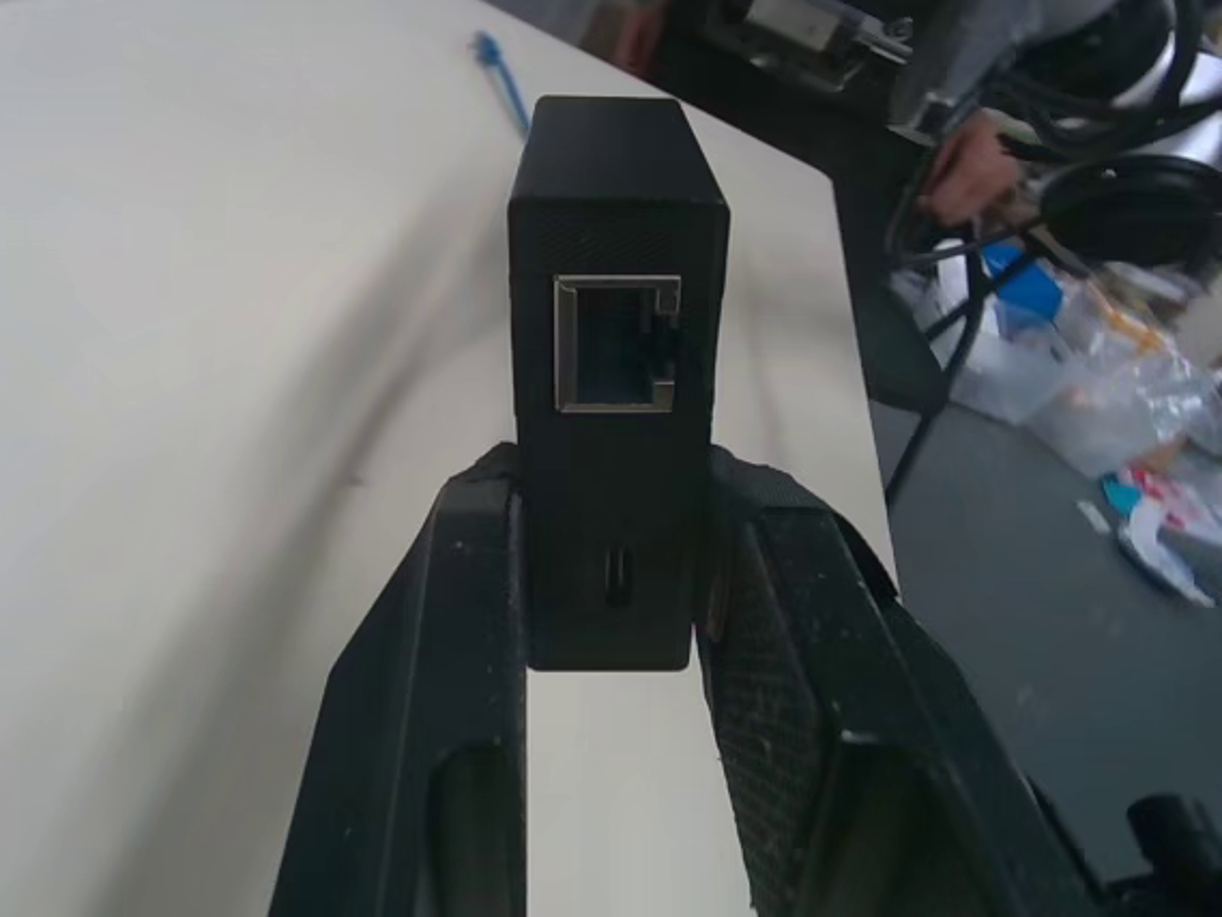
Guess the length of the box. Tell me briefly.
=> In the real world, the longest dimension of the box is about 73 millimetres.
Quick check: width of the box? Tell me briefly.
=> Measured across, the box comes to 20 millimetres.
